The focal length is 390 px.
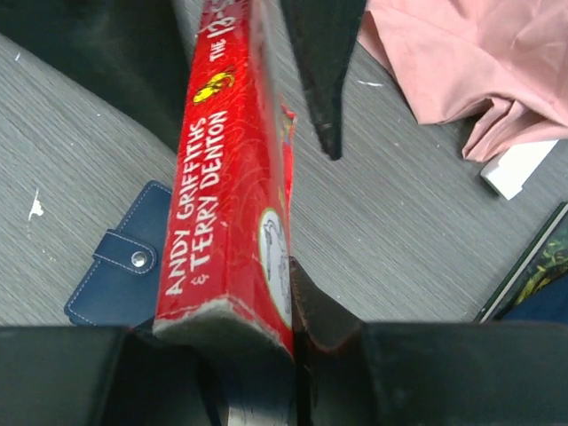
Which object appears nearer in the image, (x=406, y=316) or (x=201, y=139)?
(x=201, y=139)

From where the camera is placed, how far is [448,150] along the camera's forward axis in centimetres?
35.7

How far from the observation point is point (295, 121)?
32.2 cm

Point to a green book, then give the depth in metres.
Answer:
(549, 257), 0.336 metres

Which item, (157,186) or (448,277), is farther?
(448,277)

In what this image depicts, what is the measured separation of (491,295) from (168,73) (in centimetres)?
32.5

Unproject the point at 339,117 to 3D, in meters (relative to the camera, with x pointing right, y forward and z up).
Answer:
(0.015, 0.105, 0.026)

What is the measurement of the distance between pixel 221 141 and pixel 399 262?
27.0cm

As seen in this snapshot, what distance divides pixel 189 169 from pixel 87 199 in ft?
0.757

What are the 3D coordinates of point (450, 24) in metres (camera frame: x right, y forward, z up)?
(0.162, 0.383, 0.184)

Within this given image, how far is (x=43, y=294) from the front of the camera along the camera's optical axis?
245 millimetres

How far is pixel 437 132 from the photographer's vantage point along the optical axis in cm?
35.9

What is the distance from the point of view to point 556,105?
338 millimetres

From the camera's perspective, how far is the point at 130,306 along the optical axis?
0.240 m

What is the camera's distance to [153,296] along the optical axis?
0.804 feet

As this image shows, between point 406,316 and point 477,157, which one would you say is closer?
point 406,316

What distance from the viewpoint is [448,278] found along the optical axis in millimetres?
324
